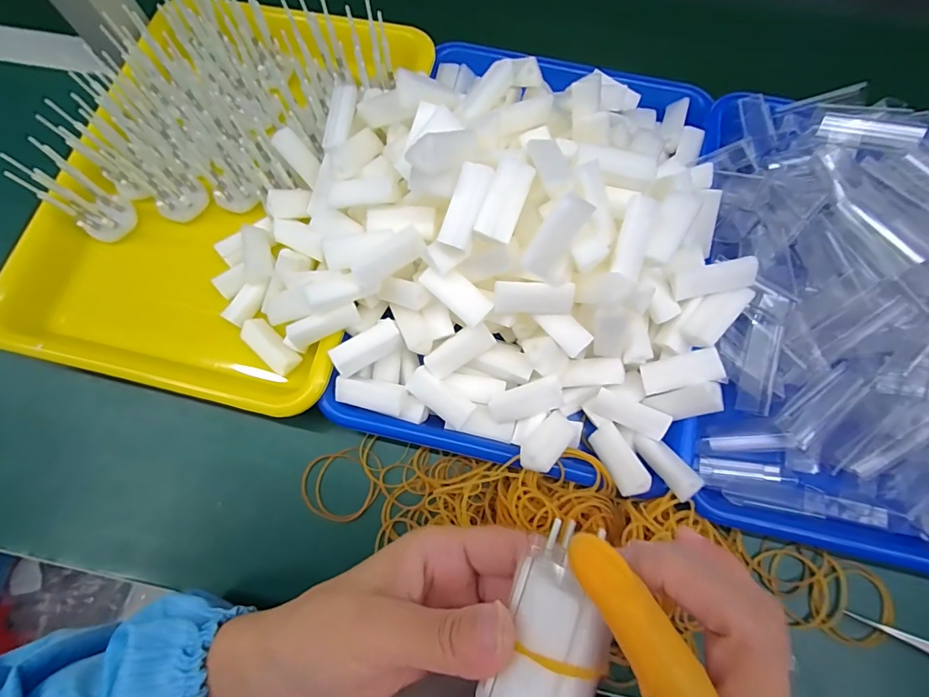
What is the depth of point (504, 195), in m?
0.230
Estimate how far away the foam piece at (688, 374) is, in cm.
26.6
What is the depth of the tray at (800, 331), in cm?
28.3
